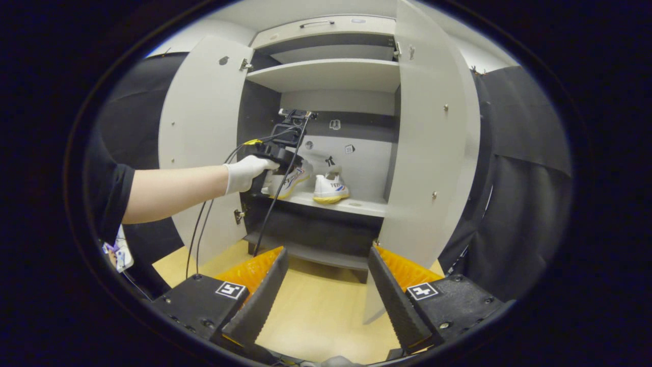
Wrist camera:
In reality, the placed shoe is 0.092 meters wide.
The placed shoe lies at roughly 0.416 meters from the camera.
